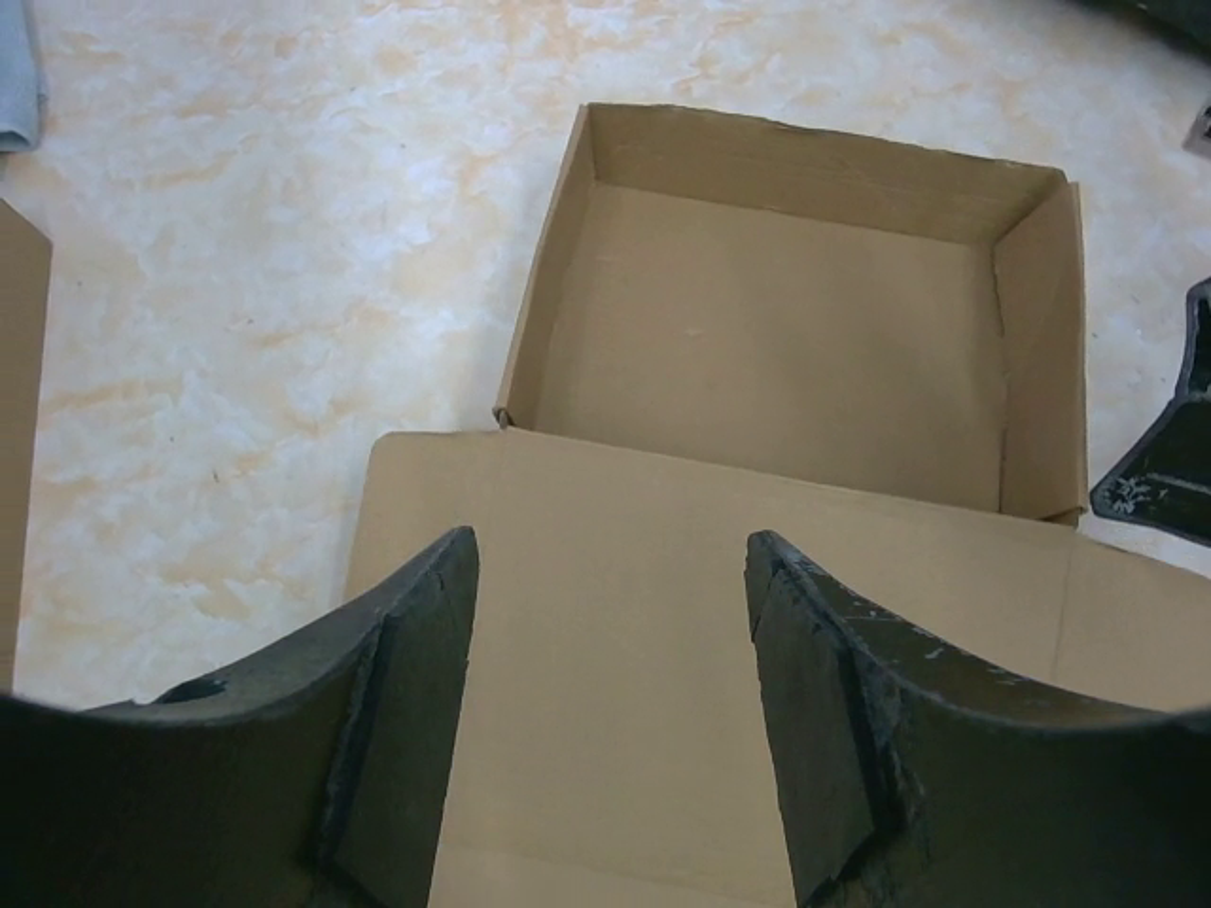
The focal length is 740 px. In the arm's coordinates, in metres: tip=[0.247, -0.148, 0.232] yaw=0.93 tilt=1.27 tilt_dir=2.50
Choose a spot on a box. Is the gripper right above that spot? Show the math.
Box: pixel (759, 292)
Spot straight below the gripper: (620, 665)
Error right in the picture ≈ 0.078 m
Error up in the picture ≈ 0.210 m
Picture right, in the arm's axes = (cos(yaw), sin(yaw)) = (cos(0.93), sin(0.93)) = (0.598, 0.802)
Picture up, in the arm's axes = (-sin(yaw), cos(yaw)) = (-0.802, 0.598)
Move = error right · picture right + error up · picture up = 0.078 · (0.598, 0.802) + 0.210 · (-0.802, 0.598) = (-0.122, 0.188) m
Target = tip + move = (0.247, -0.148) + (-0.122, 0.188) = (0.125, 0.040) m
Length of the move = √((-0.122)² + 0.188²) = 0.224 m
Lined up (within 0.02 m)? 0.224 ≥ 0.02, so no
